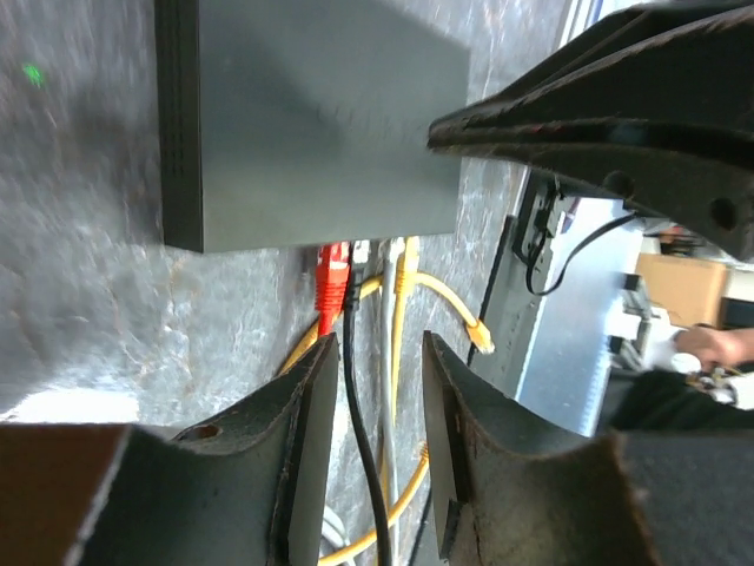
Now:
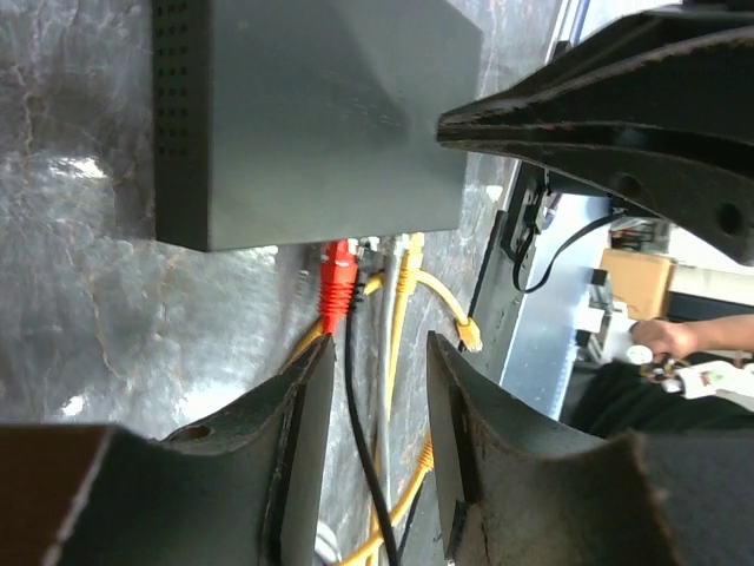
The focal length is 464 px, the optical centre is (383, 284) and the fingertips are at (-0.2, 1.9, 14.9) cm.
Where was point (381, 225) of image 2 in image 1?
[371, 230]
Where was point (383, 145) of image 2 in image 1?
[372, 156]
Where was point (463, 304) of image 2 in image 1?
[472, 307]
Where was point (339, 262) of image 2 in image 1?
[332, 264]
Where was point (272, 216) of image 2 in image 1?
[263, 222]
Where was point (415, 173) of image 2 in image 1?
[407, 180]
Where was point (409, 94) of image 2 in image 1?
[396, 109]
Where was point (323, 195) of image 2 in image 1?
[312, 203]
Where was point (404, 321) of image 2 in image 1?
[407, 321]
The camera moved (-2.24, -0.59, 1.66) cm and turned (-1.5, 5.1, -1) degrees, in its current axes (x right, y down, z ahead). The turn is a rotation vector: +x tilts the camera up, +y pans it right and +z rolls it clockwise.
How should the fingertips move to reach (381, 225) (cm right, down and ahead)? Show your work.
In image 1: (371, 230)
Lens distortion: small
Corrected for the turn = (371, 230) rotated by (1.5, -5.1, 1) degrees = (330, 217)
Parallax in x = 330 - 381 = -51 px
Pixels from centre = 330 - 383 = -53 px
Depth = (focal length * move right - pixels from centre * move ahead) / parallax = (464 * (-2.24) - (-53) * 1.66) / (-51) = (-1039.36 - (-87.98)) / (-51) = -951.38 / (-51) = 18.7 cm
Right of the camera = (x - centre x) * depth / focal length = (381 - 383) * 18.7 / 464 = -0.1 cm
Down from the camera = (y - centre y) * depth / focal length = (225 - 284) * 18.7 / 464 = -2.4 cm
Offset = (right, down, depth) - fingertips = (-0.1, -2.4, 18.7) - (-0.2, 1.9, 14.9) = (0.1, -4.3, 3.8) cm
Between the fingers? no
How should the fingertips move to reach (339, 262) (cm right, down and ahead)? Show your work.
In image 1: (332, 264)
Lens distortion: small
Corrected for the turn = (332, 264) rotated by (1.5, -5.1, 1) degrees = (290, 250)
Parallax in x = 290 - 339 = -49 px
Pixels from centre = 290 - 383 = -93 px
Depth = (focal length * move right - pixels from centre * move ahead) / parallax = (464 * (-2.24) - (-93) * 1.66) / (-49) = (-1039.36 - (-154.38)) / (-49) = -884.98 / (-49) = 18.1 cm
Right of the camera = (x - centre x) * depth / focal length = (339 - 383) * 18.1 / 464 = -1.7 cm
Down from the camera = (y - centre y) * depth / focal length = (262 - 284) * 18.1 / 464 = -0.9 cm
Offset = (right, down, depth) - fingertips = (-1.7, -0.9, 18.1) - (-0.2, 1.9, 14.9) = (-1.5, -2.8, 3.2) cm
Between the fingers? no
